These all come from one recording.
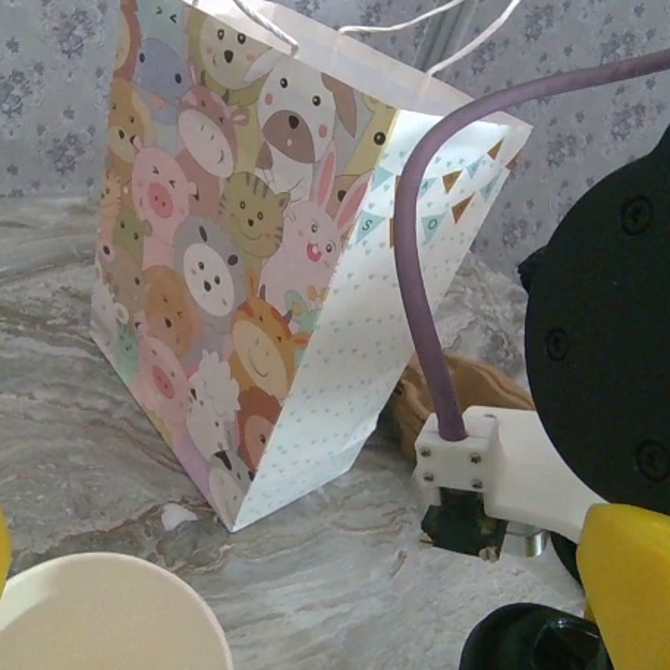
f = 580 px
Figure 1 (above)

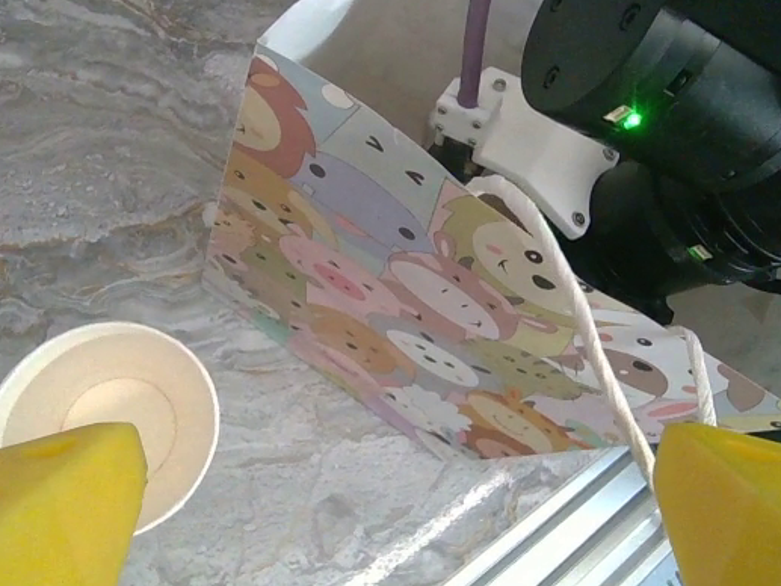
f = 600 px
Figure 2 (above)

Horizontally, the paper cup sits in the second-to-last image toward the left.
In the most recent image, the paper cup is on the left.
